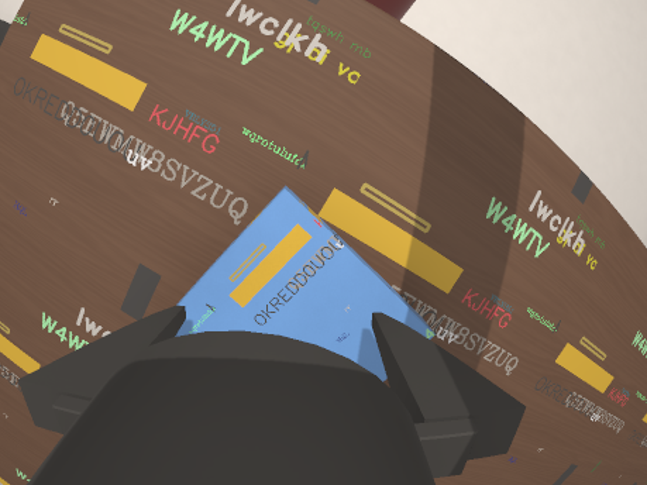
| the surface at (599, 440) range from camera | 0.25 m |
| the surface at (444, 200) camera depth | 0.19 m |
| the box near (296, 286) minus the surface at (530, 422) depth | -0.06 m |
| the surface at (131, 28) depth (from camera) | 0.16 m |
